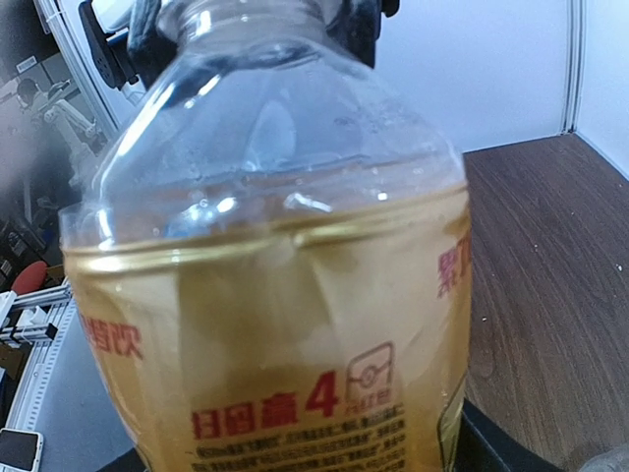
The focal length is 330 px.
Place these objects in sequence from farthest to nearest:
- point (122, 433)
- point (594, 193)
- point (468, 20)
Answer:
point (468, 20), point (594, 193), point (122, 433)

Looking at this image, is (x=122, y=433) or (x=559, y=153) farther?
(x=559, y=153)

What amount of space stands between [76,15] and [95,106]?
0.198 meters

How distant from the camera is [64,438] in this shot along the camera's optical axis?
0.358m

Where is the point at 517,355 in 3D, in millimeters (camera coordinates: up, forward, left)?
(-140, 322, -229)

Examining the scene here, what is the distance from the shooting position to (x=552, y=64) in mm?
538

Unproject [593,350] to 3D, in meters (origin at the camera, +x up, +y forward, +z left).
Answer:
(-0.139, 0.287, -0.327)

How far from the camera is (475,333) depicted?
1.179ft

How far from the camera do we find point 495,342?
1.122ft

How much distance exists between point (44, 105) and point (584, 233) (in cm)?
117.8

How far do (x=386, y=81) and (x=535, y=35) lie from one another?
348 mm

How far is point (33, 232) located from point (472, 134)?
3.663m

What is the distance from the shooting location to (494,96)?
59.4 cm

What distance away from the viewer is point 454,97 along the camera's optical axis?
1.957 ft

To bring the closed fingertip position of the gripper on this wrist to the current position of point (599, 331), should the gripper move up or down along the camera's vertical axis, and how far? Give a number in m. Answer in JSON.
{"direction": "down", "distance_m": 0.066}

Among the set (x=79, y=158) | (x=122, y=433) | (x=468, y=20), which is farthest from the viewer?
(x=79, y=158)

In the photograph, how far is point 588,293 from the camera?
1.113 feet

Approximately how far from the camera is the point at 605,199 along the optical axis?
43.4 cm

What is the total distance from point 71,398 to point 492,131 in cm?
98.3

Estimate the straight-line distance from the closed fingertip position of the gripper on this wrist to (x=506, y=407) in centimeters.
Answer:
30.6

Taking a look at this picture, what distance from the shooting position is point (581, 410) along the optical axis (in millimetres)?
247

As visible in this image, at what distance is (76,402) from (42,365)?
17.3cm

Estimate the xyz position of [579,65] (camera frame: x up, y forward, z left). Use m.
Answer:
(0.370, 0.511, -0.572)

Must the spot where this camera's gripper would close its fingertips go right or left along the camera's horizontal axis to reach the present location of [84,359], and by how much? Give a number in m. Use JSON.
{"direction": "left", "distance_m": 0.428}

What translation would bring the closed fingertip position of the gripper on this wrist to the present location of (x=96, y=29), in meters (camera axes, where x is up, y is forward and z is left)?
(0.289, 0.182, 0.258)

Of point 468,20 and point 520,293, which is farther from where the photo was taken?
point 468,20

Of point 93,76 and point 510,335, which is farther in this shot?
point 93,76
